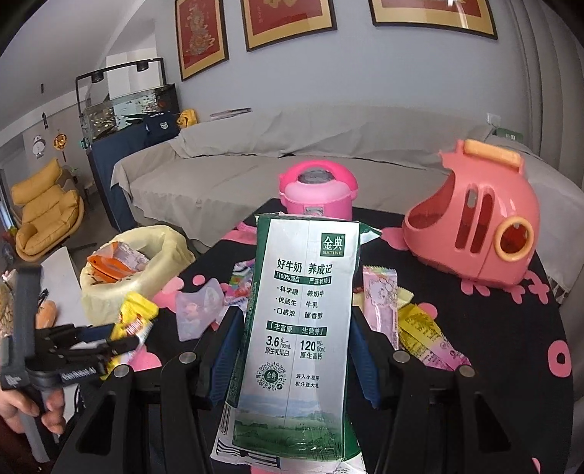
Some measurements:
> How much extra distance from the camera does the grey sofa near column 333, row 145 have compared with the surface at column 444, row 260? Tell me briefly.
About 866 mm.
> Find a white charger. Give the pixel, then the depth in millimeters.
I can't tell, because I don't see any white charger.
